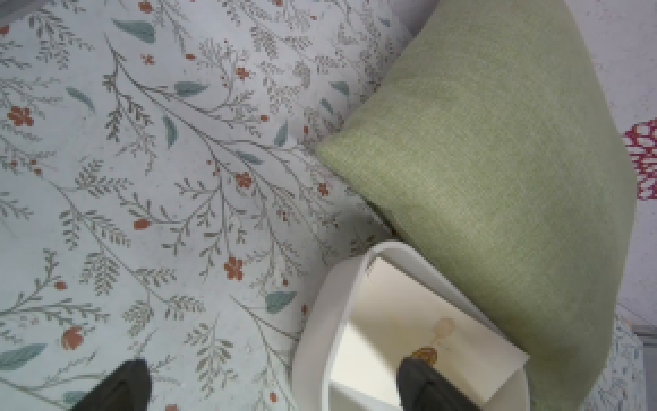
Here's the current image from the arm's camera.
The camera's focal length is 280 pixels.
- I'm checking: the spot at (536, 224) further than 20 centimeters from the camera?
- yes
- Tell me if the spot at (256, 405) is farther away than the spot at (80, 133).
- yes
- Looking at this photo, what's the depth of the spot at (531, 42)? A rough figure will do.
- approximately 30 centimeters
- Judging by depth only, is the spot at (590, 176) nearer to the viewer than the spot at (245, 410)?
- no
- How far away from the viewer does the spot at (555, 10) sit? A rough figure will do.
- approximately 34 centimeters
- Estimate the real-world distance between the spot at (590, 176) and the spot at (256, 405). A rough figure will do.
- approximately 35 centimeters
